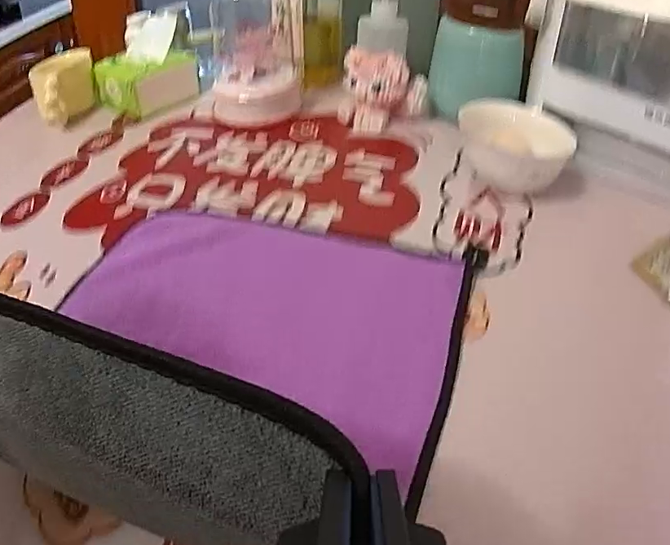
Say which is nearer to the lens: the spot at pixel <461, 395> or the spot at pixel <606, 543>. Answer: The spot at pixel <606, 543>.
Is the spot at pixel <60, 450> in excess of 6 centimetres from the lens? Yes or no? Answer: Yes.
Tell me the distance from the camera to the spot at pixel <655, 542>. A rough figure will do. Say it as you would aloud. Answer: Twenty-one centimetres.
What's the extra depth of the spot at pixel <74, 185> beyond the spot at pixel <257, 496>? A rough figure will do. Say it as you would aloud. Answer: Thirty-six centimetres.
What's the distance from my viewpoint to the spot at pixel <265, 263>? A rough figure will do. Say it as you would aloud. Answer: Thirty-seven centimetres.
